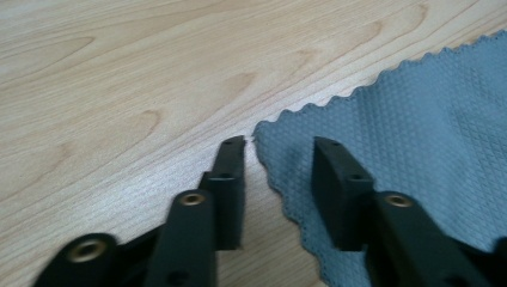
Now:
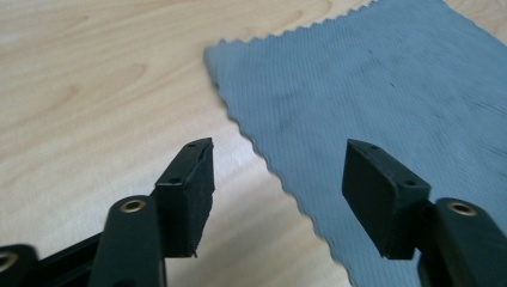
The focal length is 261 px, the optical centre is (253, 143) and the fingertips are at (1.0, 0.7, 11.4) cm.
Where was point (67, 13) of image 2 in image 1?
[70, 33]
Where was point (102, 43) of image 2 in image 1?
[107, 77]
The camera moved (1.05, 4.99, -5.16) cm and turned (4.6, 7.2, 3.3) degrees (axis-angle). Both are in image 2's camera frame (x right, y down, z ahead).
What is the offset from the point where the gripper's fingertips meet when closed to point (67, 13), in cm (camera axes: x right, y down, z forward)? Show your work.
Match in image 1: (70, 33)
Lens distortion: small
Without the rotation = (70, 33) rotated by (-4.6, -7.2, -3.3) degrees = (17, 59)
Disparity in x = 17 - 67 = -50 px
Pixels from centre = 17 - 253 = -236 px
Depth = (focal length · move right - pixels from centre · move ahead) / disparity = (261 · 1.05 - (-236) · (-5.16)) / (-50) = (274.05 - 1217.76) / (-50) = -943.71 / (-50) = 18.9 cm
Right of the camera ≈ -13.7 cm
Down from the camera ≈ -9.6 cm
From the fingertips = (right, down, depth) - fingertips = (-13.7, -9.6, 18.9) - (1.0, 0.7, 11.4) = (-14.7, -10.3, 7.5) cm
Would the fingertips close on that exact spot? no
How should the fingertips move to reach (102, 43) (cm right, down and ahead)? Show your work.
Match in image 1: (107, 77)
Lens distortion: small
Without the rotation = (107, 77) rotated by (-4.6, -7.2, -3.3) degrees = (60, 104)
Disparity in y = 104 - 43 = 61 px
Pixels from centre = 104 - 143 = -39 px
Depth = (focal length · move down - pixels from centre · move ahead) / disparity = (261 · 4.99 - (-39) · (-5.16)) / 61 = (1302.39 - 201.24) / 61 = 1101.15 / 61 = 18.1 cm
Right of the camera ≈ -10.7 cm
Down from the camera ≈ -7.0 cm
From the fingertips = (right, down, depth) - fingertips = (-10.7, -7.0, 18.1) - (1.0, 0.7, 11.4) = (-11.7, -7.7, 6.7) cm
Would the fingertips close on that exact spot? no
